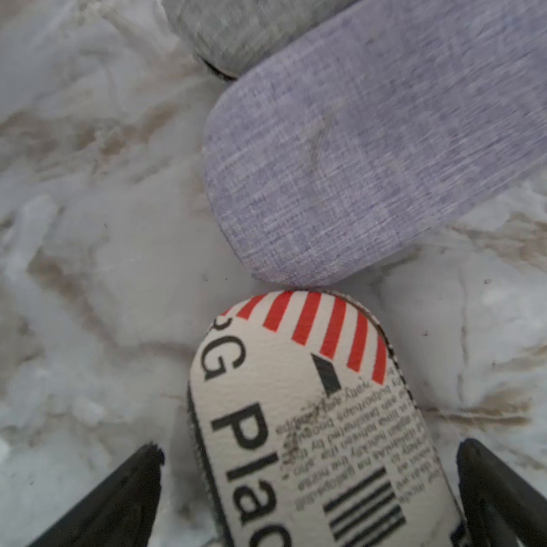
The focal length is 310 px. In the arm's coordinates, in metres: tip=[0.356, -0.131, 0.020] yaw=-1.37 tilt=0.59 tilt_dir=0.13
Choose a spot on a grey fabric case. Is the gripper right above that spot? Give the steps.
Grey fabric case: at (417, 103)
Where the gripper would land: (307, 458)
Offset right in the image ≈ 0.029 m
Offset up in the image ≈ 0.093 m
Image right, in the arm's axes = (cos(yaw), sin(yaw)) = (cos(-1.37), sin(-1.37)) = (0.199, -0.980)
Image up, in the arm's axes = (-sin(yaw), cos(yaw)) = (0.980, 0.199)
Move = offset right · image right + offset up · image up = 0.029 · (0.199, -0.980) + 0.093 · (0.980, 0.199) = (0.097, -0.010) m
New position = tip + move = (0.356, -0.131) + (0.097, -0.010) = (0.453, -0.141) m
Distance to move = √(0.097² + (-0.010)²) = 0.098 m
Lined up (within 0.02 m)? 0.098 ≥ 0.02, so no
